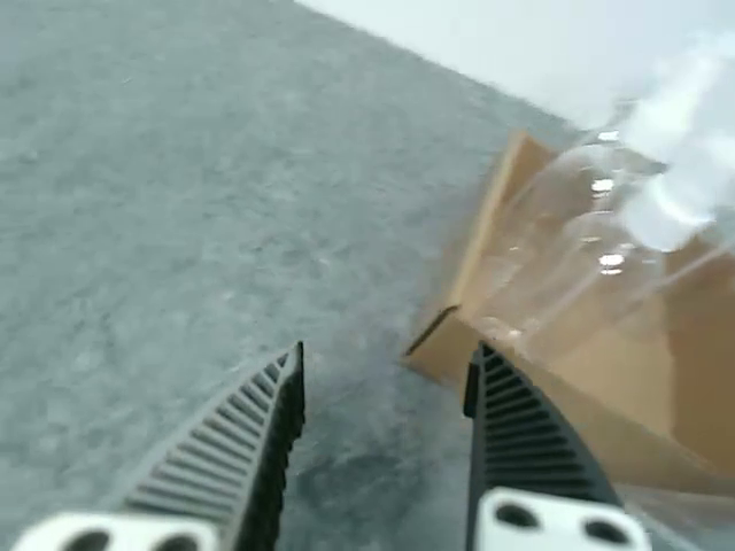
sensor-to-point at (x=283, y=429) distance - 0.10 m
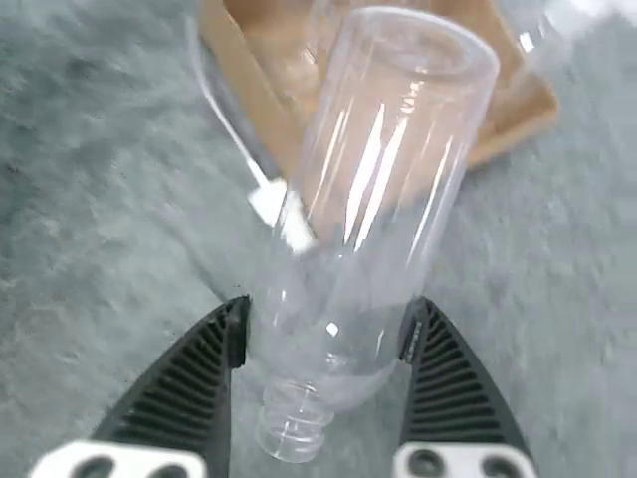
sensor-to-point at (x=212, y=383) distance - 0.10 m
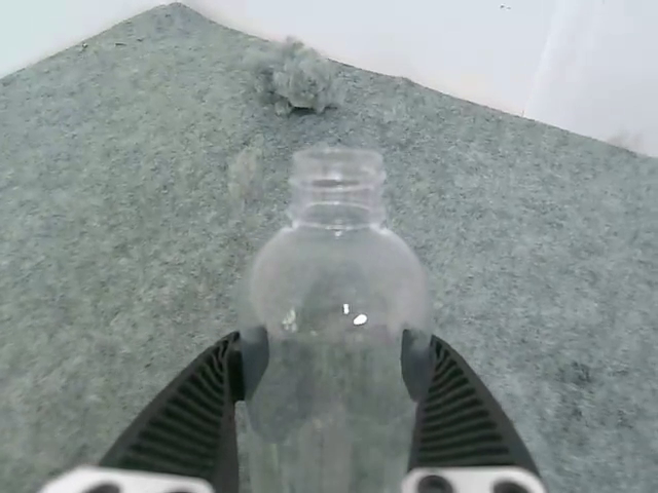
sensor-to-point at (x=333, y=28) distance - 0.35 m
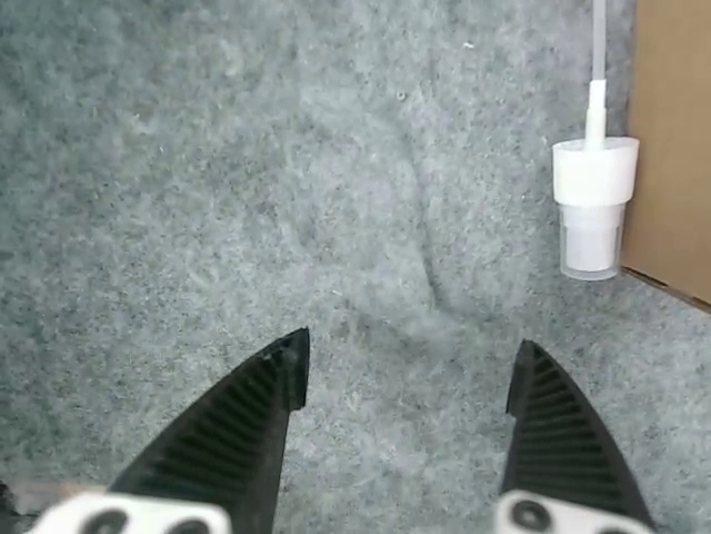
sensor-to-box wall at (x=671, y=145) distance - 0.13 m
